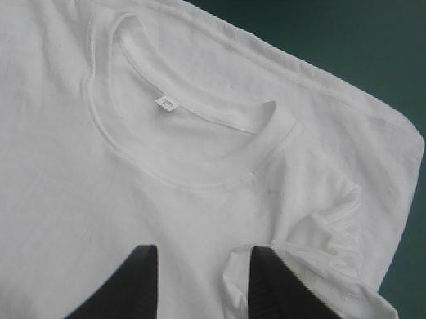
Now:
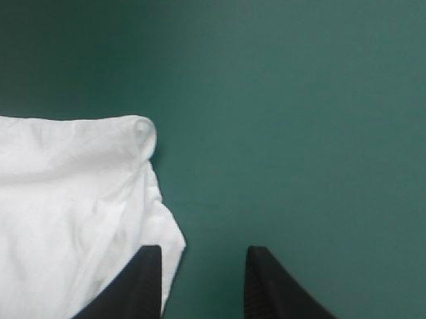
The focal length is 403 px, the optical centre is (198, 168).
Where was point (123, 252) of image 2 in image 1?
[371, 273]
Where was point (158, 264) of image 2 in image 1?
on the gripper
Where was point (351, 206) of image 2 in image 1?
out of view
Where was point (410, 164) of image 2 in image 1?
out of view
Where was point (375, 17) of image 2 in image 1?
out of view
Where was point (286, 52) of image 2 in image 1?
out of view
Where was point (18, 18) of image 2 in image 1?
[319, 21]
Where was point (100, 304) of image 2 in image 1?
on the gripper
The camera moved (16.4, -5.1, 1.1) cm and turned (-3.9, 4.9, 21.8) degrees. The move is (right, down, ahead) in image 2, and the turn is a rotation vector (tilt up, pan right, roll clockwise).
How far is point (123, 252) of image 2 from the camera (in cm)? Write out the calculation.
Match in image 1: (371, 273)
Lens distortion: small
With the camera's turn undone = (371, 273) rotated by (3.9, -4.9, -21.8) degrees = (351, 180)
Shift in x = 351 - 123 = 228 px
Pixels from centre = 351 - 198 = 153 px
Depth = (focal length * move right - pixels from centre * move ahead) / shift = (403 * 16.4 - 153 * 1.1) / 228 = (6609.2 - 168.3) / 228 = 6440.9 / 228 = 28.2 cm
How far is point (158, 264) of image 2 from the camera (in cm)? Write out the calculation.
Match in image 1: it moves with the camera, so can't triangulate
Estimated depth ≈ 10.9 cm
